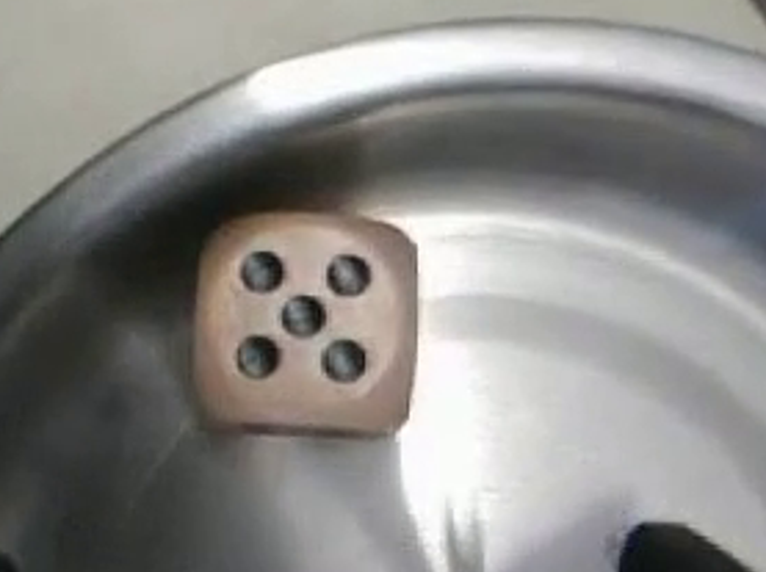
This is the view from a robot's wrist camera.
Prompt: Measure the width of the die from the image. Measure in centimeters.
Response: Approximately 3.0 cm

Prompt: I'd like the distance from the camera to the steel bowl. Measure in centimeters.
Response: Approximately 20.8 cm

